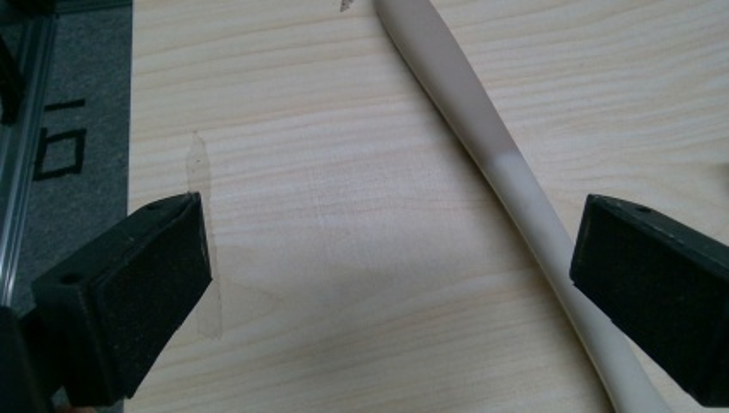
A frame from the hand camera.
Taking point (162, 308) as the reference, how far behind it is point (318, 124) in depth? 3.9 inches
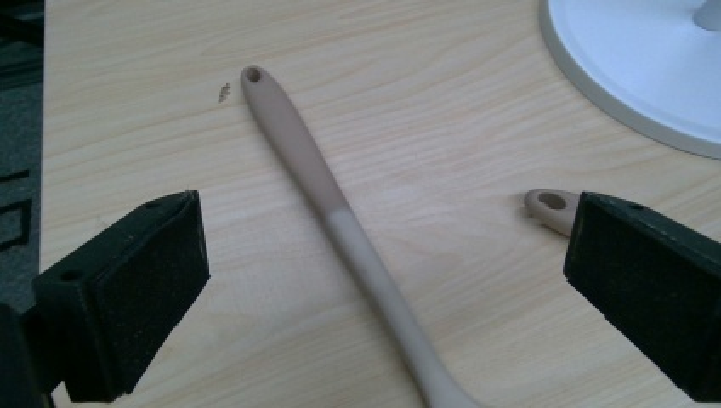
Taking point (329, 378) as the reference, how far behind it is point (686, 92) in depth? 2.2 inches
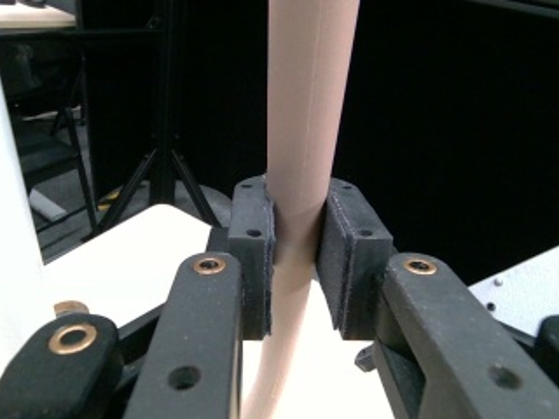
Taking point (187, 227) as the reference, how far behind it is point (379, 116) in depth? 19.9 inches
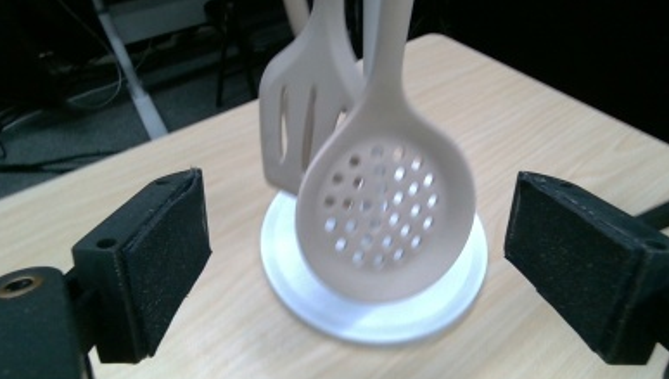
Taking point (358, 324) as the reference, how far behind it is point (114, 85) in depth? 57.0 inches
